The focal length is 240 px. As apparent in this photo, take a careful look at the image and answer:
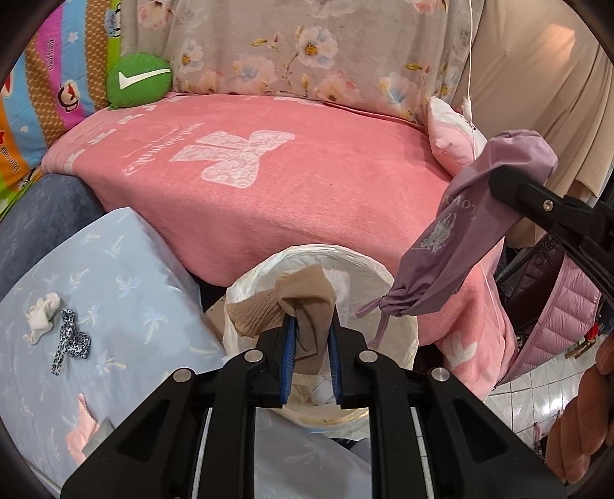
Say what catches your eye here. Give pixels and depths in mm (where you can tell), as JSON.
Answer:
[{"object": "green cushion", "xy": [137, 79]}, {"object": "pink blanket", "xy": [268, 184], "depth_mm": 396}, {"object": "pink cloth", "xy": [79, 434]}, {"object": "white sock", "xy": [40, 312]}, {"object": "tan stocking", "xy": [303, 297], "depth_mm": 101}, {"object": "leopard-print hair tie", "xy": [70, 341]}]

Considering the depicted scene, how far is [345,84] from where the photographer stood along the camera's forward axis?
71.0cm

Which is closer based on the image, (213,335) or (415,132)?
(213,335)

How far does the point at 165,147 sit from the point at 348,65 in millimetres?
662

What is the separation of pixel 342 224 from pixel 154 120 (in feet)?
2.38

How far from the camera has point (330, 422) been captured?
0.19 meters

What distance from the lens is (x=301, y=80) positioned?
2.416ft

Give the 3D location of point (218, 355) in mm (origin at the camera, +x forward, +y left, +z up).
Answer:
(237, 108, -120)

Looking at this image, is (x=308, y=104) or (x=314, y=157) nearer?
(x=314, y=157)

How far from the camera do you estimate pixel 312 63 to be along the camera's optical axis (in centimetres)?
66.4

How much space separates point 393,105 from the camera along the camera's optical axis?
0.72 meters

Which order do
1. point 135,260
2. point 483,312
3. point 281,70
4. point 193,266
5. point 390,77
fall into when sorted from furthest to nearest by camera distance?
point 281,70 → point 390,77 → point 193,266 → point 483,312 → point 135,260

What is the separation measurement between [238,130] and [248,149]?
121mm

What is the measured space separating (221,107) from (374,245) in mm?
698

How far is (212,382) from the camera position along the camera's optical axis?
0.219 feet

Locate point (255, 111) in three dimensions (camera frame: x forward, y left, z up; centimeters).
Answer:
(64.9, 18.3, 44.9)

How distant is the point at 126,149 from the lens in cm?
43.0

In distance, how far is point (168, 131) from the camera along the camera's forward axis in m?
0.52
